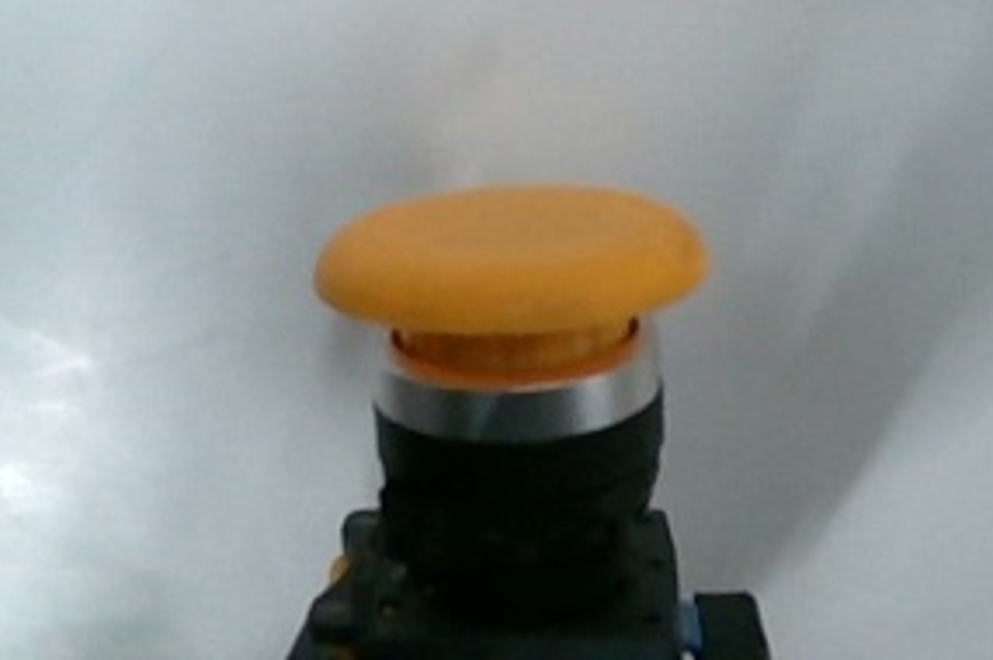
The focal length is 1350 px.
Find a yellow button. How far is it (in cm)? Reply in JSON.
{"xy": [526, 279], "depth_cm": 13.4}
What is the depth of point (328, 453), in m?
0.179
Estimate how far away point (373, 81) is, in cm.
17.0
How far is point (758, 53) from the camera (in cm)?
17.8
